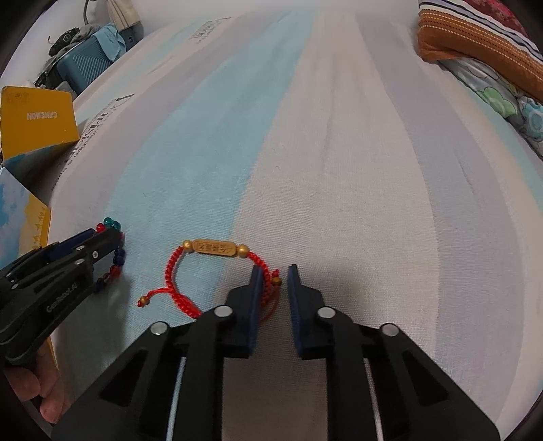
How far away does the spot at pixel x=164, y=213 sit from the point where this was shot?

14.8 centimetres

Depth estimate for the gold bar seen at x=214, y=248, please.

12.6 centimetres

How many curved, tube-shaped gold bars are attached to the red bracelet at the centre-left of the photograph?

There is one curved gold bar on the red bracelet.

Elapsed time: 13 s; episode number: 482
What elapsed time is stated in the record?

13 s

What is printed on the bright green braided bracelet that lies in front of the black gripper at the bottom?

The braided bracelet in front of that gripper is red rather than bright green, and no printing is visible on it.

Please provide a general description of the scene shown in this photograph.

A red braided bracelet with gold-coloured fittings lies on a fabric surface with wide, pale stripes. Black gripper parts extend into the view from the bottom and left, and a darker beaded item is near the left-hand gripper. A box stands at the left edge, and folded or bunched textiles are visible in the upper right corner.

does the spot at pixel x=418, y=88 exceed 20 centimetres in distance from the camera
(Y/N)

Y

